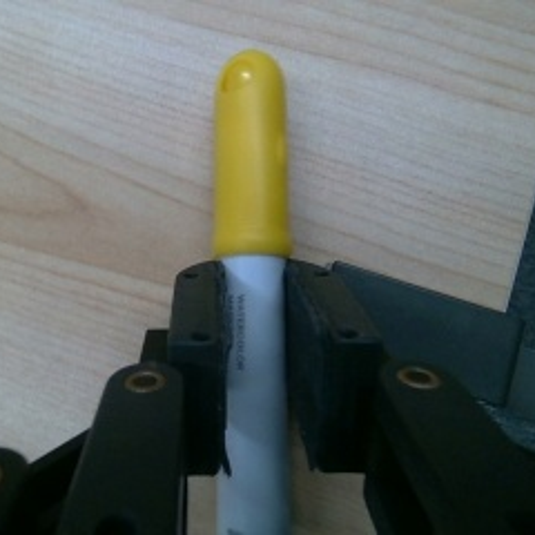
Question: What is the real-world size of the yellow cap at its longest? Tell me briefly.
Answer: 4.0 centimetres or so.

Question: Please work out how wide the yellow cap is. Tell me briefly.
Answer: About 1.3 centimetres across.

